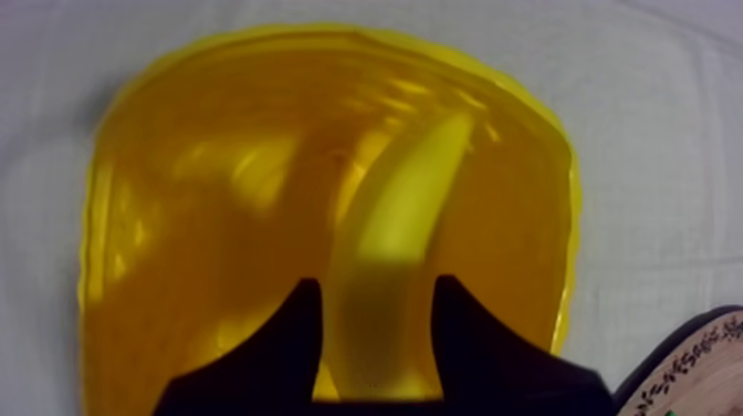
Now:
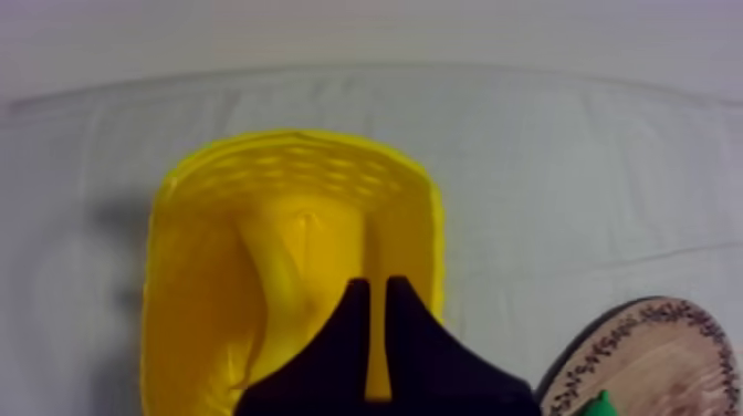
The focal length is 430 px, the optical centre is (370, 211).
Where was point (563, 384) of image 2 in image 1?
[635, 406]
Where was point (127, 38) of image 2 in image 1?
out of view
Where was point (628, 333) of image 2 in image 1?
[708, 349]
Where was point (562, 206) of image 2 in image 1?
[665, 182]
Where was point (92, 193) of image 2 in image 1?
[48, 110]
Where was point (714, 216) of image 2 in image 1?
out of view
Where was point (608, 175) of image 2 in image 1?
[713, 151]
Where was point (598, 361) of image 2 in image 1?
[674, 379]
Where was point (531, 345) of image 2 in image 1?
[608, 356]
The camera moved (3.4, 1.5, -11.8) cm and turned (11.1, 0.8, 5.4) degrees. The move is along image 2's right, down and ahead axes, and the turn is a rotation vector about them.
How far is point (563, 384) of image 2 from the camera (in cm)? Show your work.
Same point in image 1: (635, 406)
Lens distortion: too large to triangulate
Depth by eye ≈ 34.4 cm
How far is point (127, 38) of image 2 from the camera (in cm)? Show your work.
Same point in image 1: out of view, so can't triangulate
Depth by eye ≈ 34.7 cm
